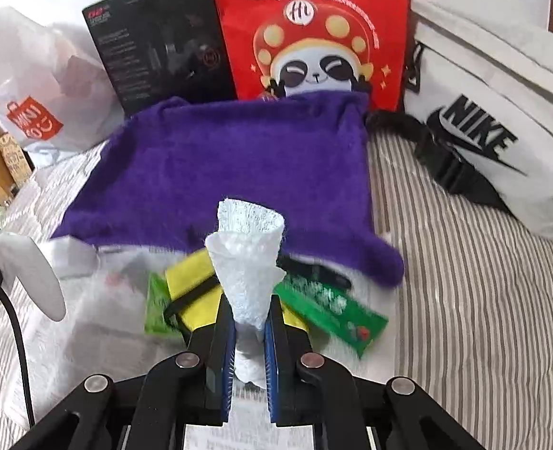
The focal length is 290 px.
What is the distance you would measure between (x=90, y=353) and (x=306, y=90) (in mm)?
392

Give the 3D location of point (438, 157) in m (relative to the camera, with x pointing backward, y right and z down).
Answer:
(-0.292, 0.185, -0.076)

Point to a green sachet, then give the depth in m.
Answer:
(332, 317), 0.197 m

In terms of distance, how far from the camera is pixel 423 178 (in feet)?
1.026

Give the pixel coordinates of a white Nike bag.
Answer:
(502, 128)

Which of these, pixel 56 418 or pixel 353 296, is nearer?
pixel 56 418

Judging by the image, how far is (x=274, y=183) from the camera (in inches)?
12.57

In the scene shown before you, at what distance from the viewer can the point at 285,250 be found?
0.861 ft

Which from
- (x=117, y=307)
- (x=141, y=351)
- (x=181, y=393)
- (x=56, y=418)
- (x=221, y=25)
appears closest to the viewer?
(x=56, y=418)

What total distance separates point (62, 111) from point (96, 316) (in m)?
0.333

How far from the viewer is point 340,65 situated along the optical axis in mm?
321

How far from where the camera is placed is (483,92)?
0.230 metres

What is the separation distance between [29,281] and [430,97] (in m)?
0.437

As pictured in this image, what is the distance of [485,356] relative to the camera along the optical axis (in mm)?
184

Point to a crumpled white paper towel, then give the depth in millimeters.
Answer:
[247,257], 89 millimeters

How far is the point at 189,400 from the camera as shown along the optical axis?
62mm

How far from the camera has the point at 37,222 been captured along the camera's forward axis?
346 mm

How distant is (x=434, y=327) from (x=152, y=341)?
24.0 centimetres

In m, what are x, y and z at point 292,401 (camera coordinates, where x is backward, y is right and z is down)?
(-0.064, 0.005, 0.044)

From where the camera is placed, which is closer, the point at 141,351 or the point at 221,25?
the point at 141,351
